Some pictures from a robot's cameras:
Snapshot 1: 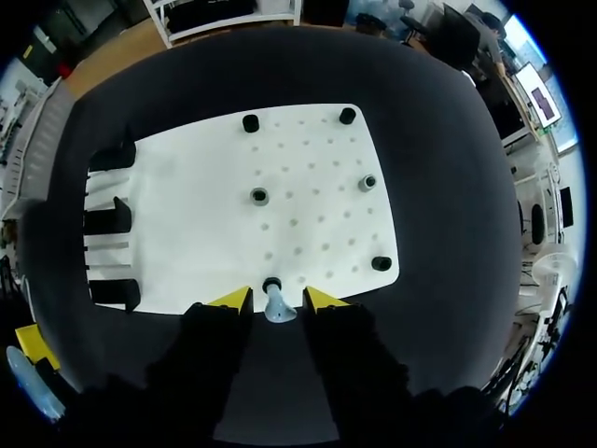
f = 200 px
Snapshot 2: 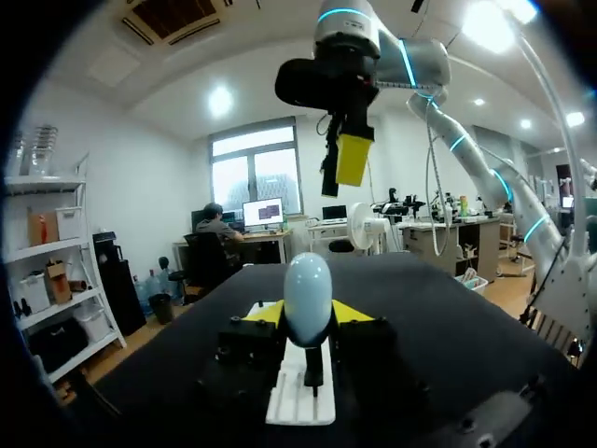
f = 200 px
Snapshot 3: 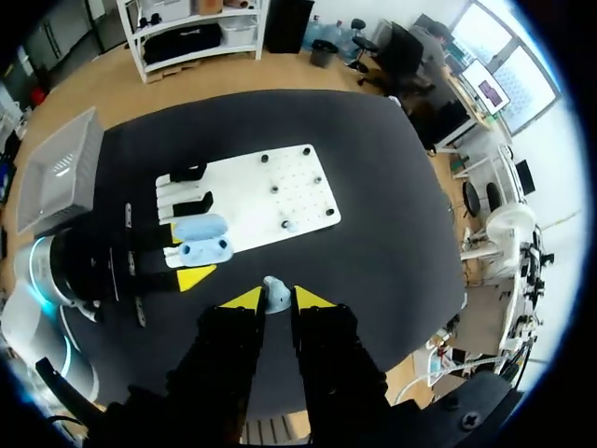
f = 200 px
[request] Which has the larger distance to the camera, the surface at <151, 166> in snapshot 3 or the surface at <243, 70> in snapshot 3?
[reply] surface at <243, 70> in snapshot 3
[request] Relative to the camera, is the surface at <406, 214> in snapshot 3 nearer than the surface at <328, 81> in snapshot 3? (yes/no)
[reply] Yes.
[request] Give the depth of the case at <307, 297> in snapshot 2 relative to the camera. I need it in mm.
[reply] 87
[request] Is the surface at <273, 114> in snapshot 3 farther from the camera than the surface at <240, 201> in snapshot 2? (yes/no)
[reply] No.
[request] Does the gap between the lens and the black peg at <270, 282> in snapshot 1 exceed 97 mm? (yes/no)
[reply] Yes.
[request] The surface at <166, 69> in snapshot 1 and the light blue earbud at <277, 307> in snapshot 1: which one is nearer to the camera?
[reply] light blue earbud at <277, 307> in snapshot 1
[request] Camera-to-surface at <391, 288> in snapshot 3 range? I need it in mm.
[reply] 323
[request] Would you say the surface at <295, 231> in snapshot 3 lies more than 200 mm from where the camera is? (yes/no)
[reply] Yes.
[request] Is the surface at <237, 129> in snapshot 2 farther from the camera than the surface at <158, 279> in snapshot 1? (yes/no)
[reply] Yes.
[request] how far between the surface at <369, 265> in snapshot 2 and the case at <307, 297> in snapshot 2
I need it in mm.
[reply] 586
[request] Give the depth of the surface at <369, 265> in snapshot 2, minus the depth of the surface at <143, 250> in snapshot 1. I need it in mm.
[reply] 499
